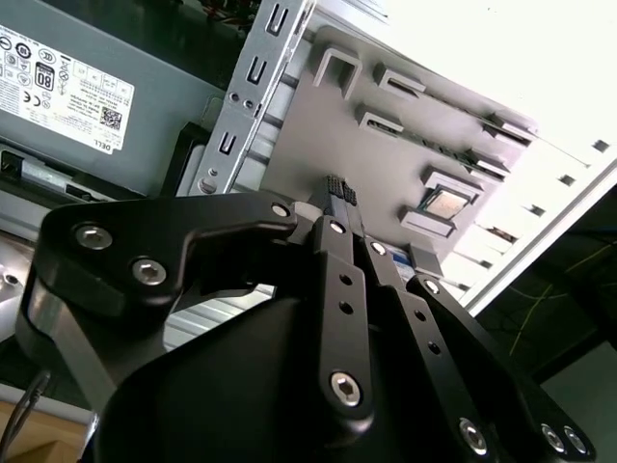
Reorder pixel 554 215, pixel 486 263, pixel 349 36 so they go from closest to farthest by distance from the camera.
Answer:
pixel 349 36
pixel 554 215
pixel 486 263

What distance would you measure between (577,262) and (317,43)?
1.480 m

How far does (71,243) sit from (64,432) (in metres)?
1.101

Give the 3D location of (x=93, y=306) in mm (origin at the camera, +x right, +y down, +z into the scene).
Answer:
(-39, 14, 69)

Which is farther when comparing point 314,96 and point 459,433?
point 314,96

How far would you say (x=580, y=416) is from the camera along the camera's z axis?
1.579 m

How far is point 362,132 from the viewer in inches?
13.79

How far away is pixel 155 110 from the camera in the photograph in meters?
0.194

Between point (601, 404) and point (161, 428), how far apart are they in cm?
201.8

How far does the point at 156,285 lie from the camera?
0.071m

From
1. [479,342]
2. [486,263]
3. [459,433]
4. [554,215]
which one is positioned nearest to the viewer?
[459,433]

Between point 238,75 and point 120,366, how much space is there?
0.451ft

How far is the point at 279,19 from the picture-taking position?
0.155 meters

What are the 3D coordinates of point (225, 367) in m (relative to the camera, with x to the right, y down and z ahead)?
(-0.015, 0.024, 0.068)

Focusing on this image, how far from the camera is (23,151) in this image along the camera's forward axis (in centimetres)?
20.7

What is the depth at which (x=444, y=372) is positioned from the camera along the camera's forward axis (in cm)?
7.9

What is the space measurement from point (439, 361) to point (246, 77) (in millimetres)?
141

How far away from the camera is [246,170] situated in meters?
0.384

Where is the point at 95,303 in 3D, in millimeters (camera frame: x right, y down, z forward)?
(-38, 13, 69)

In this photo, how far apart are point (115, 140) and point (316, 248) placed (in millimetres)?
152

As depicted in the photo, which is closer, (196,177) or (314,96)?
(196,177)

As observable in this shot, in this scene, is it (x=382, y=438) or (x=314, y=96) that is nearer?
(x=382, y=438)

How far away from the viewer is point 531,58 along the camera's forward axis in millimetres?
316
